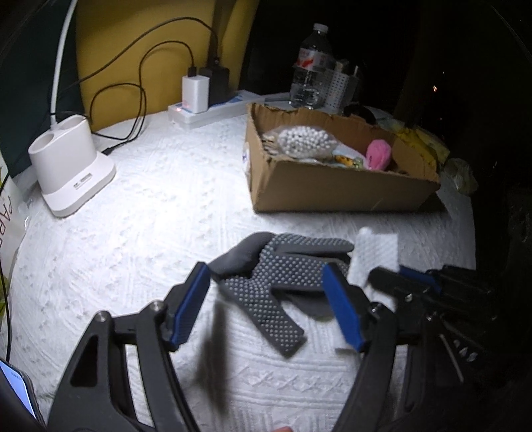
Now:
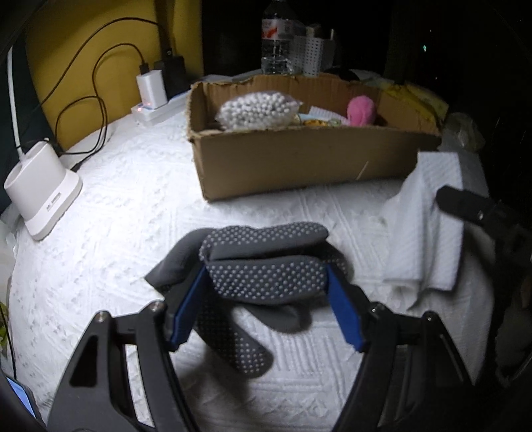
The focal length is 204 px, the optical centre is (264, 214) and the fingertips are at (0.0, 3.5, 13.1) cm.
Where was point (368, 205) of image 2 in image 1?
[378, 233]
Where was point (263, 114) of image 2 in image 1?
[310, 147]
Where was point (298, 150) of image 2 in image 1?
[340, 183]
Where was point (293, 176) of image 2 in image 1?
[327, 202]
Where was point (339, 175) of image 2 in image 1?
[359, 206]
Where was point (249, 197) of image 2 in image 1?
[288, 213]
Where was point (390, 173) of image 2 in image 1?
[395, 209]
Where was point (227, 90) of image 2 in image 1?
[274, 115]
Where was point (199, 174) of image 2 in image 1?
[260, 188]
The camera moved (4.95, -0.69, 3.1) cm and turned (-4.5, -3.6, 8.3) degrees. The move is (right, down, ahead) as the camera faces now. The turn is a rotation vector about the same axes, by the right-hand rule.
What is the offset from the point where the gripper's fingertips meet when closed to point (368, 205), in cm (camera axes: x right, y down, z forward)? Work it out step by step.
Same point in image 1: (378, 233)
Lens distortion: too large to triangulate
Depth by eye ≈ 17.3 cm
Right of the camera ≈ 9.7 cm
Down from the camera ≈ -0.9 cm
Offset = (right, down, depth) - fingertips = (9.7, -0.9, 17.3) - (0.0, 3.5, 13.1) = (9.7, -4.4, 4.2) cm
Between the fingers? no
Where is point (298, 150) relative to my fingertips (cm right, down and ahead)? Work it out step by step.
Same point in image 1: (340, 183)
Lens distortion: small
With the camera's turn undone = (340, 183) rotated by (4.5, 3.6, -8.3) degrees = (350, 153)
Disparity in x = 350 - 298 = 52 px
Pixels from centre = 350 - 264 = 86 px
Depth = (focal length · move right - pixels from centre · move ahead) / disparity = (204 · 4.95 - 86 · 3.1) / 52 = (1009.8 - 266.6) / 52 = 743.2 / 52 = 14.3 cm
Right of the camera ≈ 2.5 cm
Down from the camera ≈ -4.7 cm
Offset = (right, down, depth) - fingertips = (2.5, -4.7, 14.3) - (0.0, 3.5, 13.1) = (2.5, -8.2, 1.2) cm
Between the fingers? no
